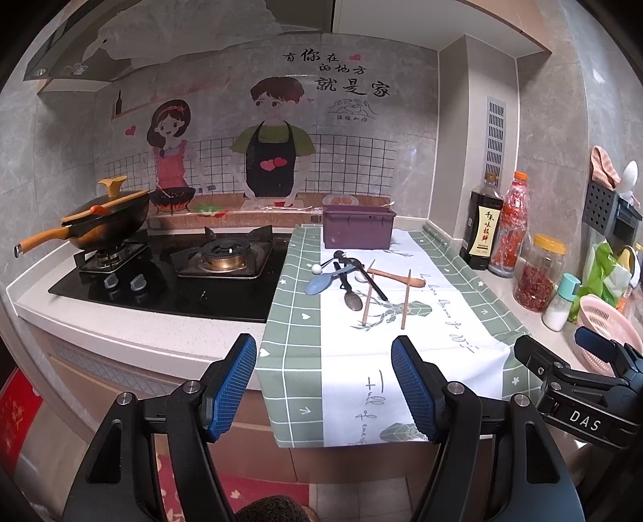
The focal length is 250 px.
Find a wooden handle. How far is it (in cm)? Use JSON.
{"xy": [418, 283], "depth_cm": 50.4}
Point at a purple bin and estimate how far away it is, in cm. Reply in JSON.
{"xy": [349, 227], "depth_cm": 63.7}
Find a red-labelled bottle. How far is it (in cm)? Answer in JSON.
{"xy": [512, 227], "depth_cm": 49.4}
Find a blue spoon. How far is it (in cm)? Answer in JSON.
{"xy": [320, 281], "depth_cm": 47.5}
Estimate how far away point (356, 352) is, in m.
0.333
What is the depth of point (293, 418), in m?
0.312
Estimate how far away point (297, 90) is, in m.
0.619
